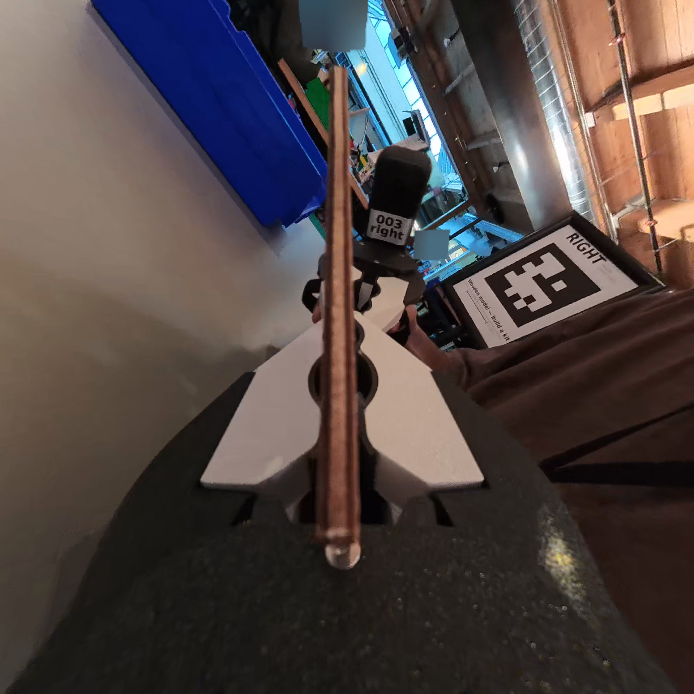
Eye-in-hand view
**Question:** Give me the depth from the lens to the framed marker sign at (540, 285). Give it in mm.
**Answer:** 599

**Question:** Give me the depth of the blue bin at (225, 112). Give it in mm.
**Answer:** 334

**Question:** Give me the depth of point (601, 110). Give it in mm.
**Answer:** 2882

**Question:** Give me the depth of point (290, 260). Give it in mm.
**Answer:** 425

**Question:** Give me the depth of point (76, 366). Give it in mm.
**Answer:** 129

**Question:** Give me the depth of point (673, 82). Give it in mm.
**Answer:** 2351

